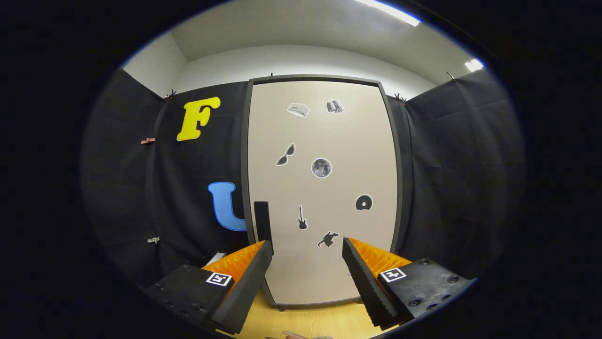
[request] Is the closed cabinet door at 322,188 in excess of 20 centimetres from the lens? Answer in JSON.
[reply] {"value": true}
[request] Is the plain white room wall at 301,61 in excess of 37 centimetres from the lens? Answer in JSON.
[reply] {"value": true}
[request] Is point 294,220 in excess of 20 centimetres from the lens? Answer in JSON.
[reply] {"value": true}
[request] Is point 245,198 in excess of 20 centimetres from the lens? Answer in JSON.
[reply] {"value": true}
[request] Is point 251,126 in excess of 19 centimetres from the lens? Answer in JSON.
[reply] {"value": true}
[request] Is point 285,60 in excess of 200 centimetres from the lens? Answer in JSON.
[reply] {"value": false}
